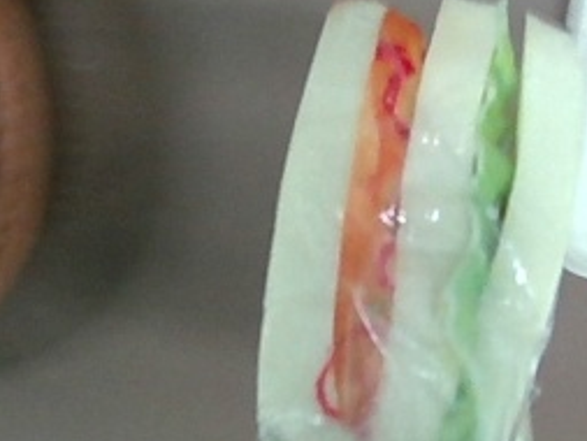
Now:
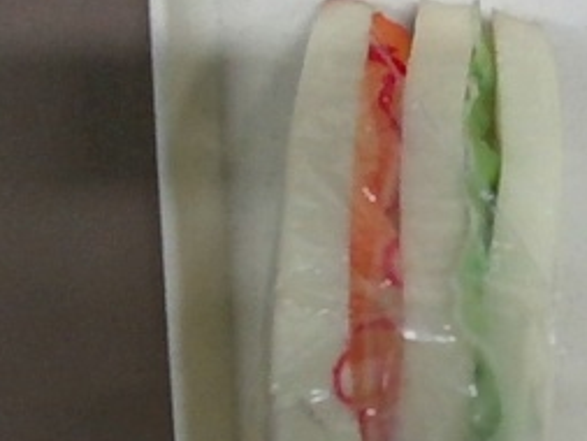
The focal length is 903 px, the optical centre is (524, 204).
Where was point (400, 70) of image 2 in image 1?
moved
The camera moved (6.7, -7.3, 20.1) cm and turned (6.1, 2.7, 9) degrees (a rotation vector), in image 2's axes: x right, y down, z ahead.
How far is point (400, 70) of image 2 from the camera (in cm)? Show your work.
In image 1: it moved, so can't triangulate
Depth ≈ 15.3 cm
